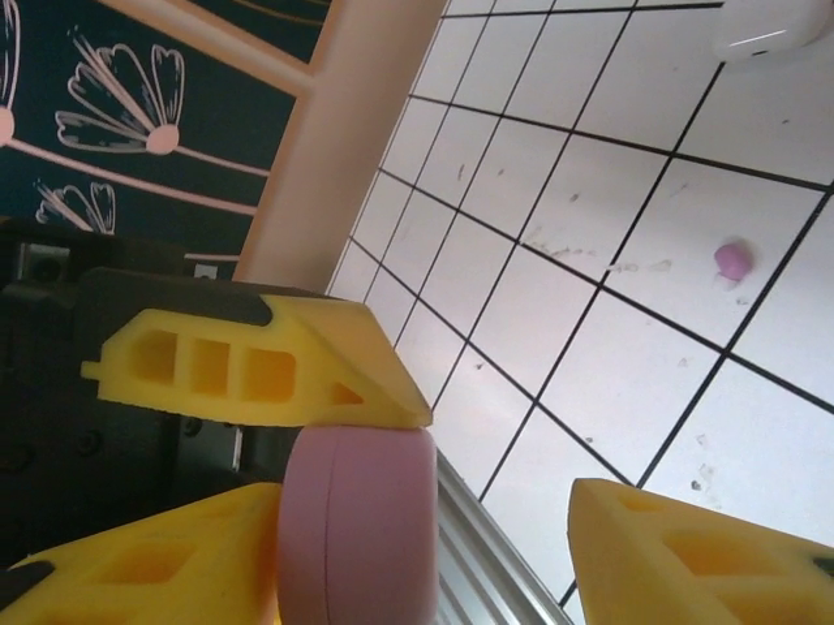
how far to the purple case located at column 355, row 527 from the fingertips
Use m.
0.020 meters
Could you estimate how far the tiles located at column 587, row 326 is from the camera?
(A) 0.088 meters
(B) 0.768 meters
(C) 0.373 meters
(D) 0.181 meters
(C) 0.373 meters
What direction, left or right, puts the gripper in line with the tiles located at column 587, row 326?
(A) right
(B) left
(A) right
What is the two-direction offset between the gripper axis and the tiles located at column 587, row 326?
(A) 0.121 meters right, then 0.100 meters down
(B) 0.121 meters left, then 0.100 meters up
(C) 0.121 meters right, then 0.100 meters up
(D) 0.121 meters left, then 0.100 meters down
(A) 0.121 meters right, then 0.100 meters down
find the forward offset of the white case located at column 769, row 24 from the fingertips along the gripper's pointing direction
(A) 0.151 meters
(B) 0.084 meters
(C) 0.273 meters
(C) 0.273 meters
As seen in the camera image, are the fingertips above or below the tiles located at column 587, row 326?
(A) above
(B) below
(B) below
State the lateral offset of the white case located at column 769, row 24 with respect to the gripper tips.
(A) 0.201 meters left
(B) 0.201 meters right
(B) 0.201 meters right
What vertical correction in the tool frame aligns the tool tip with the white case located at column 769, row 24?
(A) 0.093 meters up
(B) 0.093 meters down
(A) 0.093 meters up
